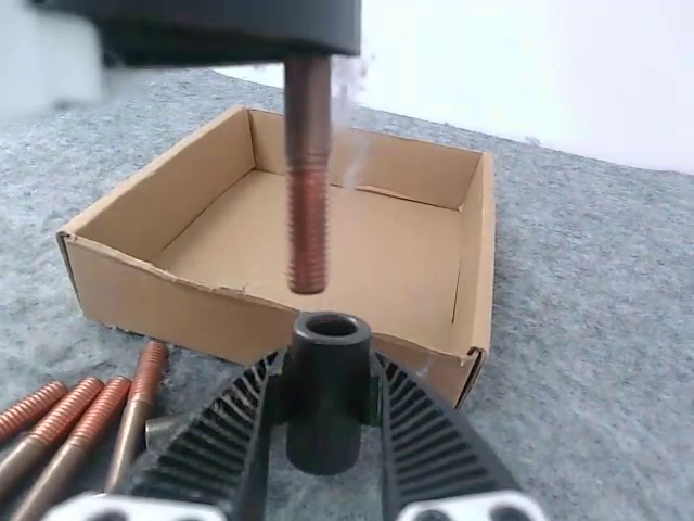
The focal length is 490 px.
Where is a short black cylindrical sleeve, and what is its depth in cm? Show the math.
Location: (325, 407)
Opposite edges: (324, 475), (328, 313)
Apparent size = √((328 − 324)² + (475 − 313)²) = 162 px
Real size ≈ 3.9 cm
Distance = focal length × real size / apparent size = 490 × 3.9 / 162 = 11.8 cm
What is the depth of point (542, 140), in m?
0.394
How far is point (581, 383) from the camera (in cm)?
20.3
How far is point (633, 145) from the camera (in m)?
0.377
